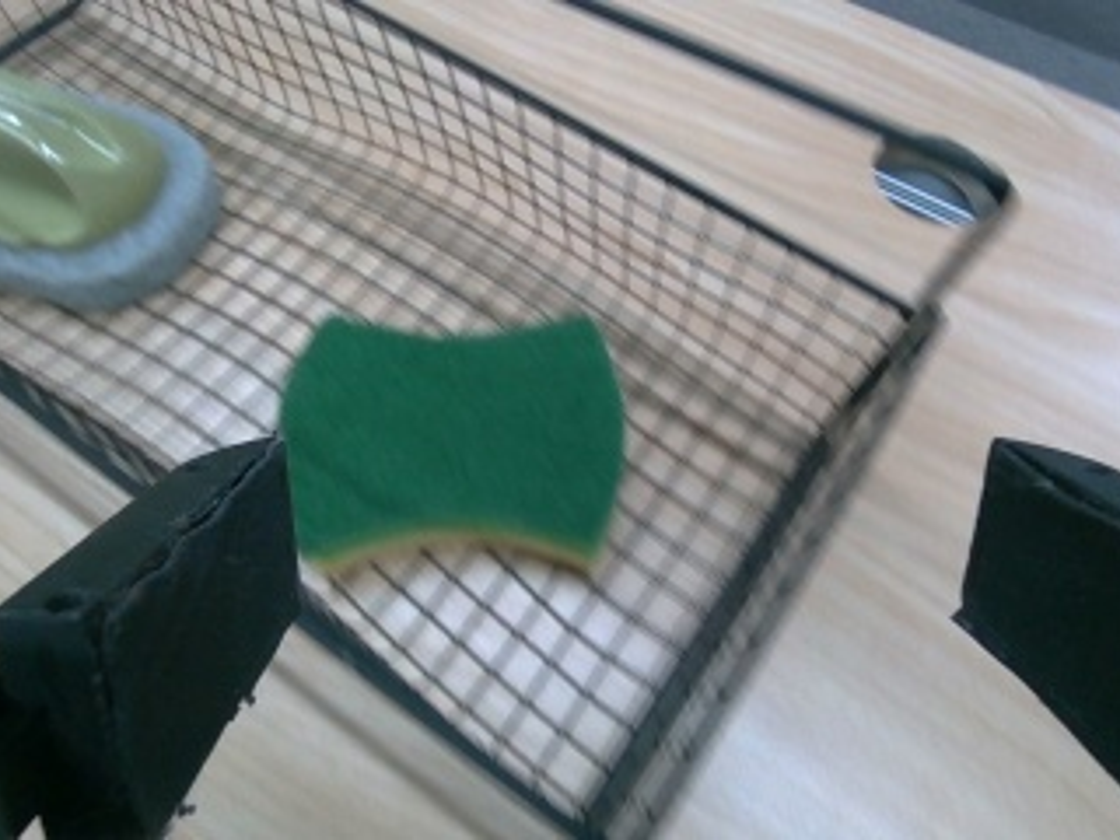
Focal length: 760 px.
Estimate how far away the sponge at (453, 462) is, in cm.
23.2
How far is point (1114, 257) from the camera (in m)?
0.292
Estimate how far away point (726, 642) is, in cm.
22.1
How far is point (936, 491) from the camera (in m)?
0.245
